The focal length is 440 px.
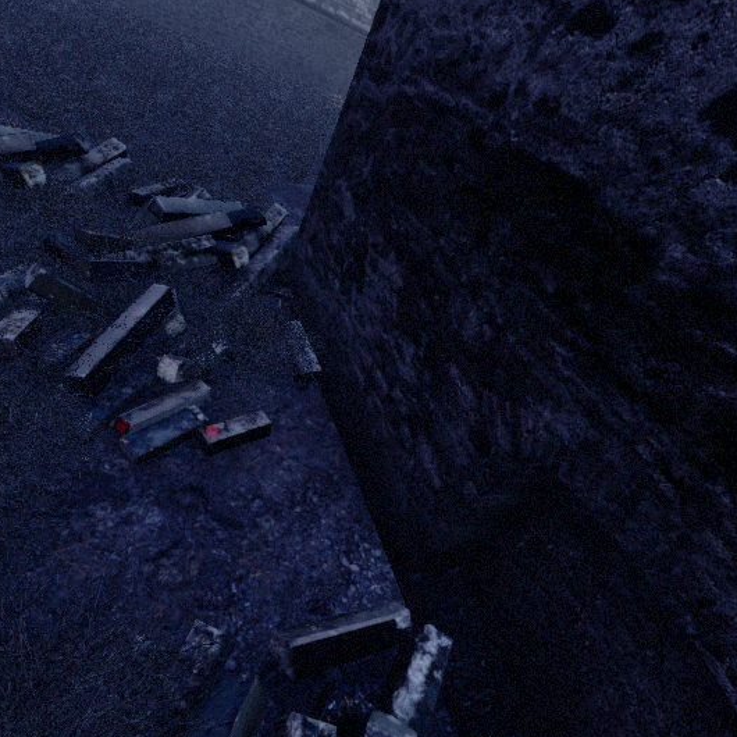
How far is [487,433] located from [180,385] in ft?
7.60

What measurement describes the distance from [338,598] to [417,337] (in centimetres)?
164

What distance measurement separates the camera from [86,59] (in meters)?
7.91

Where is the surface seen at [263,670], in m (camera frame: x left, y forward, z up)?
(0.53, 2.24, -1.49)

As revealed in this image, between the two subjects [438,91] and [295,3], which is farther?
[295,3]

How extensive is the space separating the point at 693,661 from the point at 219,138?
8.84 m

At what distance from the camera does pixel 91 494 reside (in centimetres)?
249

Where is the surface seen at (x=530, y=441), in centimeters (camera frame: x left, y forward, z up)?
(-73, 209, -33)

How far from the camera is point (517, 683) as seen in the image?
255 centimetres

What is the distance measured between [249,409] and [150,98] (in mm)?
7088

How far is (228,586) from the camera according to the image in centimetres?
246

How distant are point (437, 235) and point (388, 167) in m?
0.90

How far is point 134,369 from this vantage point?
312cm

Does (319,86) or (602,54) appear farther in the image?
(319,86)

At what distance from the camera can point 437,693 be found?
2.34 m

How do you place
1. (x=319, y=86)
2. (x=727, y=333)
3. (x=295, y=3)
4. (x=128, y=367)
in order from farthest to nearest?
(x=319, y=86)
(x=295, y=3)
(x=128, y=367)
(x=727, y=333)

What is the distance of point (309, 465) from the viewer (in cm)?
333

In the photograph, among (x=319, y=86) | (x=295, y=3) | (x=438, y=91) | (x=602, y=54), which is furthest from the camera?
(x=319, y=86)

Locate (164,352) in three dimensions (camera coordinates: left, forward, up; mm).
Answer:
(1616, 3438, 131)

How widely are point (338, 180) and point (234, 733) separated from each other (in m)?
3.86

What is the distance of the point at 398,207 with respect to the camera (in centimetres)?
309

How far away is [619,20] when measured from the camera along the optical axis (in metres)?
1.79

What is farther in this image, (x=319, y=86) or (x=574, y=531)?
(x=319, y=86)
